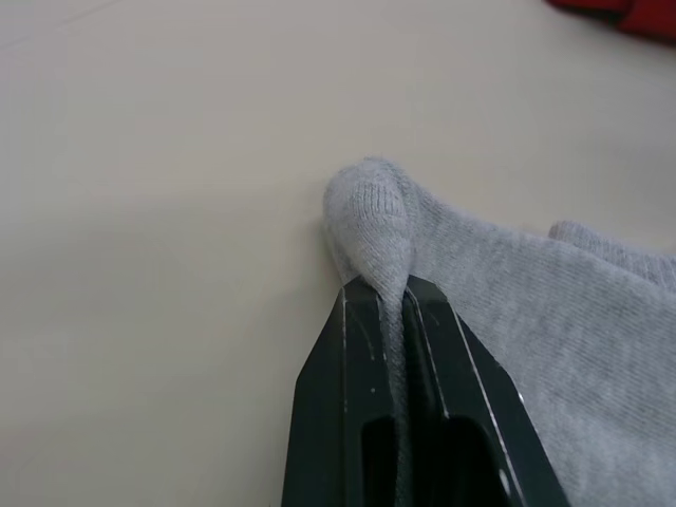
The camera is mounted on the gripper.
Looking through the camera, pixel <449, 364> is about 2.5 inches away.
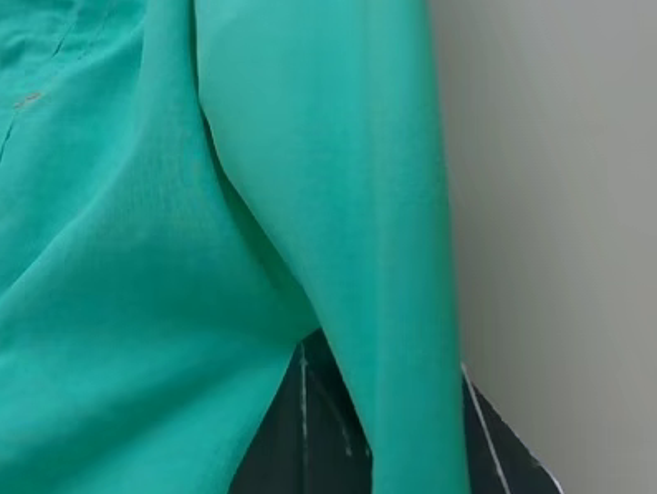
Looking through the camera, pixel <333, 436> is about 2.6 inches away.
